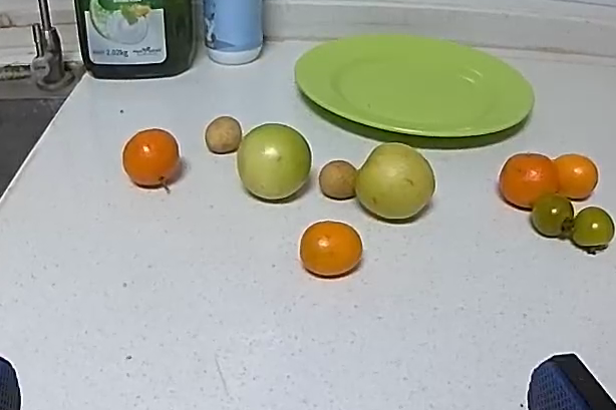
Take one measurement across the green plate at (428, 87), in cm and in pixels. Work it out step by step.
Real size ≈ 22.1 cm
Edge pixels: (295, 71), (533, 100)
Size in pixels = √((533 − 295)² + (100 − 71)²) = 240 px
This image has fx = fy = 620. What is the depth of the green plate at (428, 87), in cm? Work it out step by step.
Depth = focal length × real size / size in pixels = 620 × 22.1 / 240 = 57.1 cm
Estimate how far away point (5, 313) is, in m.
0.327
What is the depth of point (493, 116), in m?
0.507
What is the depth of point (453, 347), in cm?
31.0
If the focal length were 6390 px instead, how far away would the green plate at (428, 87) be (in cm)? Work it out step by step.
Depth = focal length × real size / size in pixels = 6390 × 22.1 / 240 = 588.4 cm
